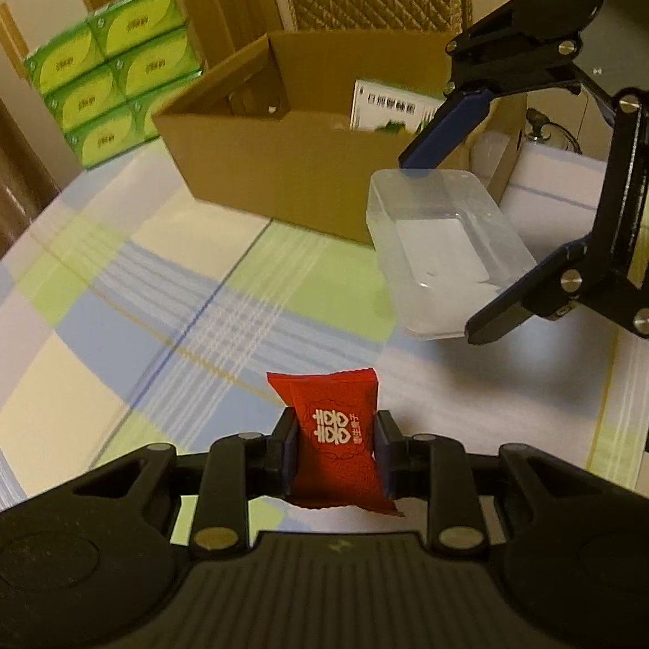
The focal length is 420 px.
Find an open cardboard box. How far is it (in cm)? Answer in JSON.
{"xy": [292, 185], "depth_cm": 34.6}
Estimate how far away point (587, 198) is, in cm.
35.4
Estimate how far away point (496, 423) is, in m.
0.26
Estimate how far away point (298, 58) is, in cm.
45.4
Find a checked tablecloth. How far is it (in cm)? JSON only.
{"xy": [124, 325], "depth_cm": 37.0}
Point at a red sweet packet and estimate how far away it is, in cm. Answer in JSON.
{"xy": [334, 409], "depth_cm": 14.3}
